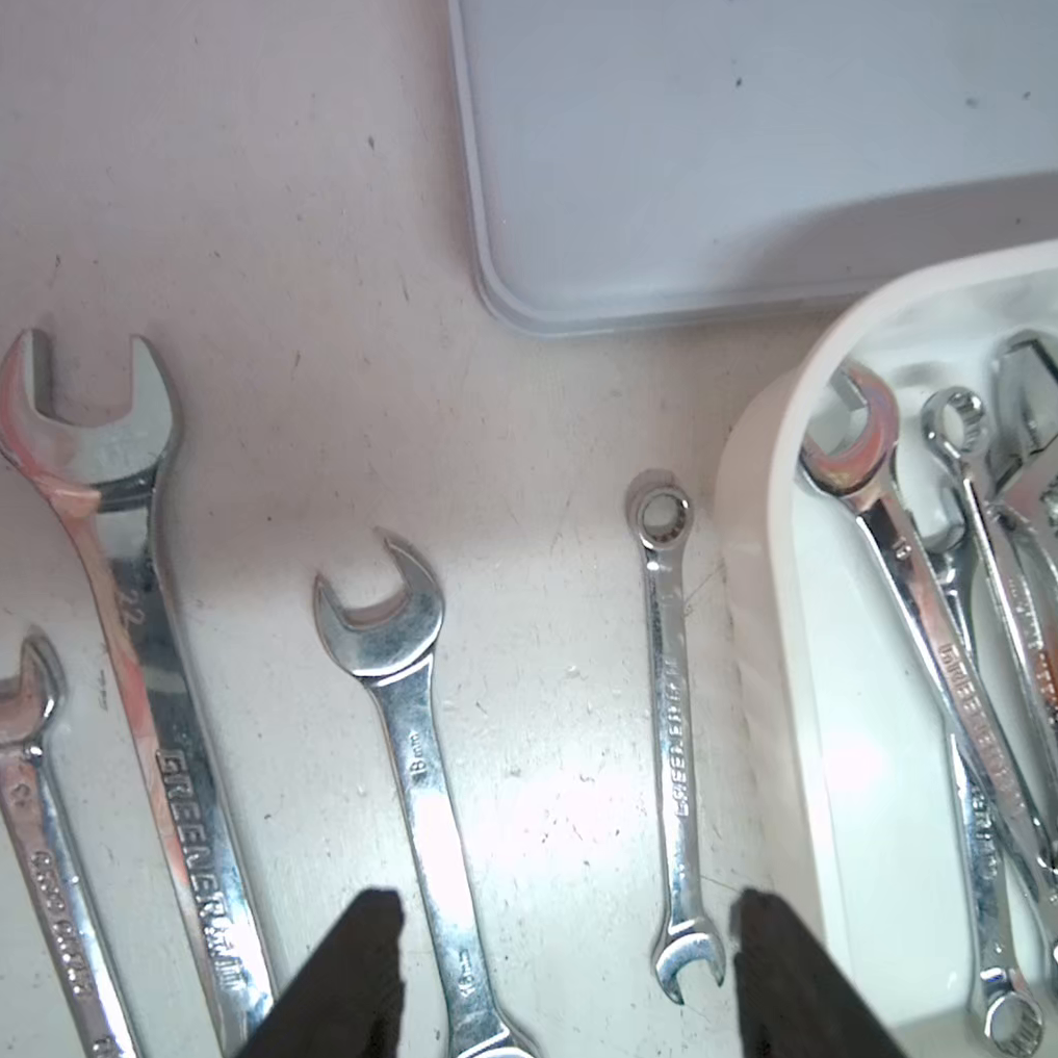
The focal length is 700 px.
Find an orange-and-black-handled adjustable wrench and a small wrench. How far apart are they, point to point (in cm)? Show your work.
Orange-and-black-handled adjustable wrench: pixel (1053, 390), depth ≈ 21.8 cm
Small wrench: pixel (657, 504), depth ≈ 20.7 cm
Offset in the image plane ≈ 12.9 cm
Depth offset = 21.8 - 20.7 = 1.1 cm
Distance = √(offset in the image plane² + depth offset²) = √(12.9² + 1.1²) = 12.9 cm
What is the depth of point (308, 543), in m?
0.19
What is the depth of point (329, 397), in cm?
19.3
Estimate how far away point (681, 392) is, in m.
0.21
